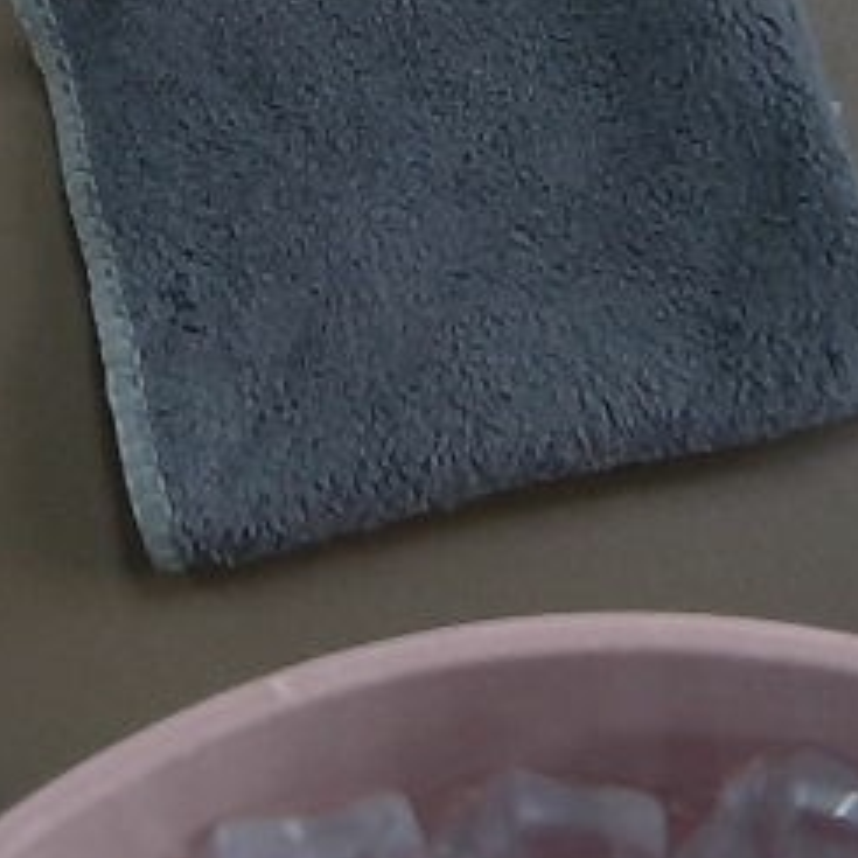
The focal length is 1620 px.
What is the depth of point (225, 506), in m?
0.245
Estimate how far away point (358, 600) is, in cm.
25.0
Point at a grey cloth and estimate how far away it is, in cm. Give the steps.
Location: (464, 190)
Endpoints: (78, 232), (811, 49)
Apparent span = sqrt((811 - 78)^2 + (232 - 49)^2) = 755 px
Real span: about 12.3 cm
Distance from the camera = focal length * real span / apparent span = 1620 * 12.3 / 755 = 26.4 cm
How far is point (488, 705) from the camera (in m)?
0.163
